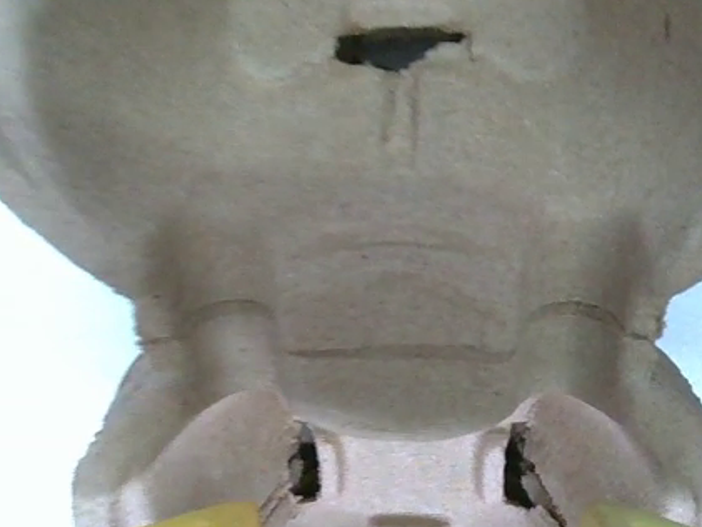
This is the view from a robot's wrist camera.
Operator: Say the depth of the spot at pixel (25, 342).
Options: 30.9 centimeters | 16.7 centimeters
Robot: 16.7 centimeters
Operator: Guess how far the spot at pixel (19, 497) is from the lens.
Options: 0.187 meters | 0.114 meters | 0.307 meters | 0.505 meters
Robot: 0.187 meters
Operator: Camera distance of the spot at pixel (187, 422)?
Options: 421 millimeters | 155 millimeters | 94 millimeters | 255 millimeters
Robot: 94 millimeters
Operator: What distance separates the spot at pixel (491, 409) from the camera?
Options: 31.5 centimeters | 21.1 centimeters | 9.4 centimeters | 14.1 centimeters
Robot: 9.4 centimeters
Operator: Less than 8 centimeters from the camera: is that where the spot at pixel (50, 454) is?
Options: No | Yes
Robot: No
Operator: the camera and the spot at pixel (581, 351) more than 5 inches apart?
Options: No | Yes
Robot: No
